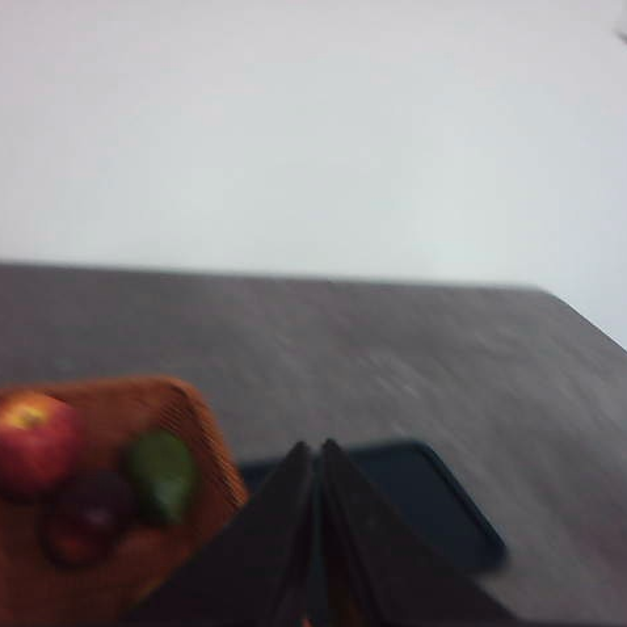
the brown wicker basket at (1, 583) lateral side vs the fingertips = Left
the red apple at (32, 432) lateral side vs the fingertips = Left
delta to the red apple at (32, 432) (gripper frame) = Left 20.2 cm; down 15.4 cm; forward 26.2 cm
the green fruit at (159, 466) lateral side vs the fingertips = Left
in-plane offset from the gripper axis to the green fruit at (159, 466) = Left 12.1 cm; down 19.6 cm
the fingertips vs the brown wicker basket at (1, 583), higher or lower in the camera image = Higher
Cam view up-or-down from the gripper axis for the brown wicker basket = Down
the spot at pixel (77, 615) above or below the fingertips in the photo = Below
